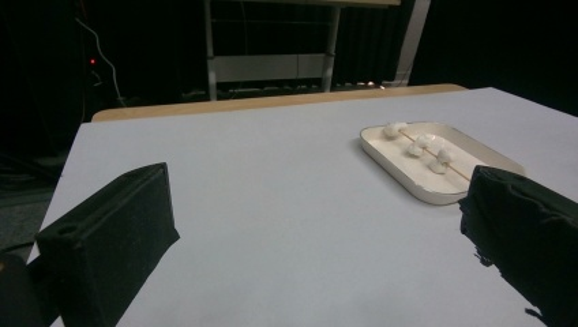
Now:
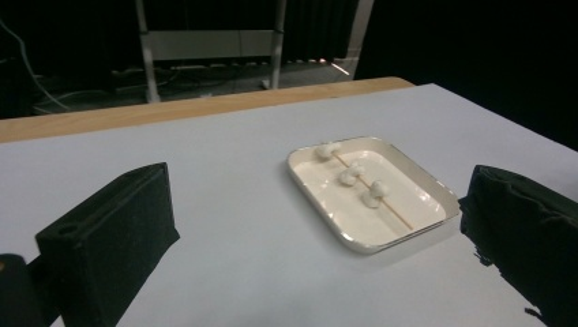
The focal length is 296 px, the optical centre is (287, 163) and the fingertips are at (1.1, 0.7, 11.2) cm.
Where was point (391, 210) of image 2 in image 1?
[459, 173]
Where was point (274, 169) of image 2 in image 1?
[347, 144]
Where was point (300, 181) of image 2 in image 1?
[374, 150]
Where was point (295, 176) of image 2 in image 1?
[368, 147]
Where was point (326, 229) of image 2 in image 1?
[399, 186]
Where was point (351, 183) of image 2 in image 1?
[418, 154]
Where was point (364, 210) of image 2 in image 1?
[432, 175]
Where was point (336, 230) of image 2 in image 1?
[409, 184]
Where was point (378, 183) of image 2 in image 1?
[444, 150]
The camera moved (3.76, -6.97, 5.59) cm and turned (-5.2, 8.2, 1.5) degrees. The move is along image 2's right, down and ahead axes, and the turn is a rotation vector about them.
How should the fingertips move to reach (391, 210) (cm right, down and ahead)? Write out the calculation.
Match in image 1: (459, 173)
Lens distortion: small
Without the rotation = (459, 173) rotated by (5.2, -8.2, -1.5) degrees = (406, 143)
Shift in y = 143 - 210 = -67 px
Pixels from centre = 143 - 163 = -20 px
Depth = (focal length * move down - pixels from centre * move ahead) / shift = (296 * (-6.97) - (-20) * 5.59) / (-67) = (-2063.12 - (-111.8)) / (-67) = -1951.32 / (-67) = 29.1 cm
Right of the camera = (x - centre x) * depth / focal length = (391 - 287) * 29.1 / 296 = 10.2 cm
Down from the camera = (y - centre y) * depth / focal length = (210 - 163) * 29.1 / 296 = 4.6 cm
Offset = (right, down, depth) - fingertips = (10.2, 4.6, 29.1) - (1.1, 0.7, 11.2) = (9.1, 3.9, 17.9) cm
Between the fingers? no
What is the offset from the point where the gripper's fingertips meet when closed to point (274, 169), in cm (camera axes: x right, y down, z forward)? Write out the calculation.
Match in image 1: (347, 144)
Lens distortion: small
Without the rotation = (347, 144) rotated by (5.2, -8.2, -1.5) degrees = (303, 116)
Shift in y = 116 - 169 = -53 px
Pixels from centre = 116 - 163 = -47 px
Depth = (focal length * move down - pixels from centre * move ahead) / shift = (296 * (-6.97) - (-47) * 5.59) / (-53) = (-2063.12 - (-262.73)) / (-53) = -1800.39 / (-53) = 34.0 cm
Right of the camera = (x - centre x) * depth / focal length = (274 - 287) * 34.0 / 296 = -1.5 cm
Down from the camera = (y - centre y) * depth / focal length = (169 - 163) * 34.0 / 296 = 0.7 cm
Offset = (right, down, depth) - fingertips = (-1.5, 0.7, 34.0) - (1.1, 0.7, 11.2) = (-2.6, 0.0, 22.8) cm
Between the fingers? no
